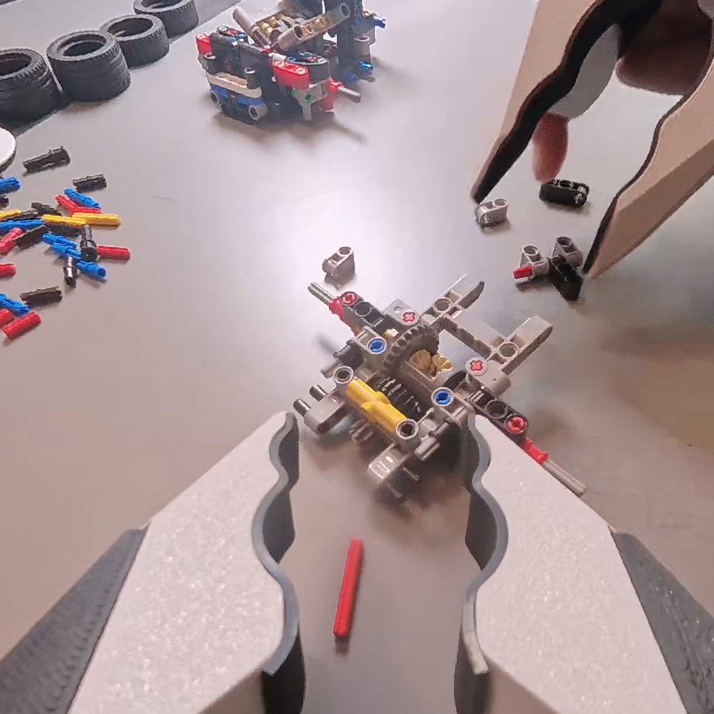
Question: Who is nearer to the camera, pixel column 132, row 683 or pixel column 363, row 96? Answer in a sentence.
Answer: Pixel column 132, row 683 is closer to the camera.

Question: Who is nearer to the camera, pixel column 68, row 517 or pixel column 21, row 634? Answer in a sentence.
Answer: Pixel column 21, row 634 is closer to the camera.

Question: Who is nearer to the camera, pixel column 180, row 219 or pixel column 688, row 596? Answer in a sentence.
Answer: Pixel column 688, row 596 is closer to the camera.

Question: Find the distance between pixel column 688, row 596 and pixel column 68, row 517. Tell me briefly.
Answer: Looks like 188 millimeters.

Question: Determine whether pixel column 139, row 672 is positioned at a distance of less than 100 millimeters from the camera.
Answer: yes

Question: I'm wondering how far pixel column 180, row 219 is from pixel column 132, row 683. Answer in a sentence.
Answer: I'd say 268 millimeters.

